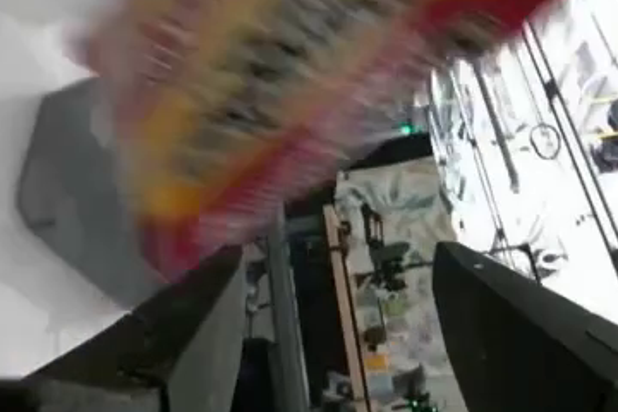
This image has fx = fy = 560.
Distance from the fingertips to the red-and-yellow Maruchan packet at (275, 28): 7.6 cm.
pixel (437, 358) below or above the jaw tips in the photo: Below.
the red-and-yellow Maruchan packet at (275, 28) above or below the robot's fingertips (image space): Above.
